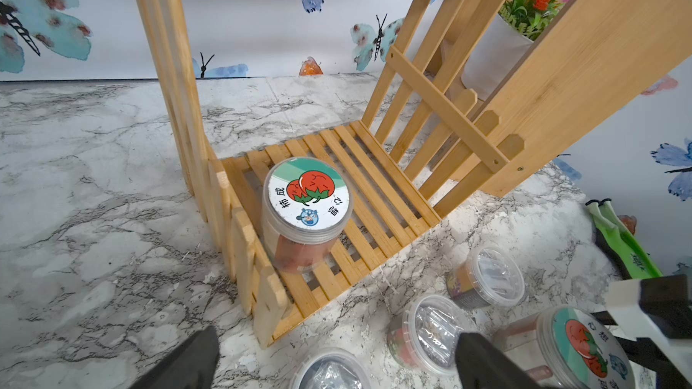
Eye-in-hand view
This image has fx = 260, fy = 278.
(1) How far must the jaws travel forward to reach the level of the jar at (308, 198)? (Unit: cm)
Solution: The remaining forward travel before the fingers are even with the jar at (308, 198) is 14 cm.
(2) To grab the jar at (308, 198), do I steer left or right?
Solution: Horizontally, the jar at (308, 198) is offset from the gripper to the left.
